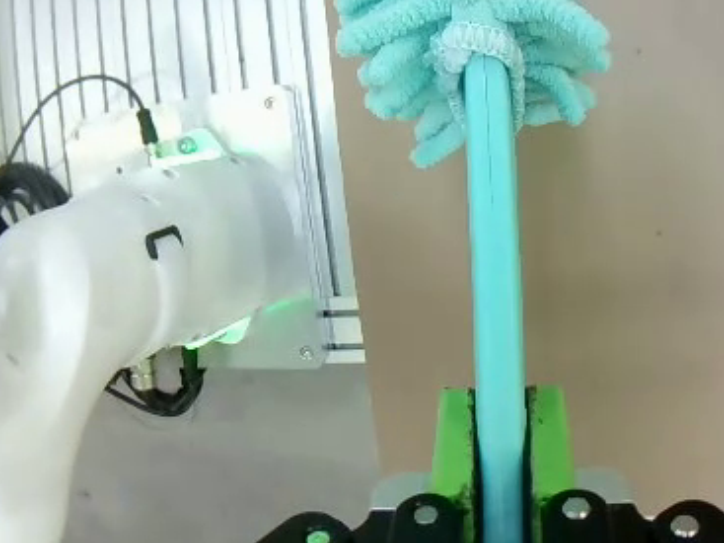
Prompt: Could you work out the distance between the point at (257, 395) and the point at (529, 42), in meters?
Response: Estimated: 1.447 m.

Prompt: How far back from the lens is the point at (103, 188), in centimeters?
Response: 47.1 cm.

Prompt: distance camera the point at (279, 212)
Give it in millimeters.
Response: 577 mm or so.

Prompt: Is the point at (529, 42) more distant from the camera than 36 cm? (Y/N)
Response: N

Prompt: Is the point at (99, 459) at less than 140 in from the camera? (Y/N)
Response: Y

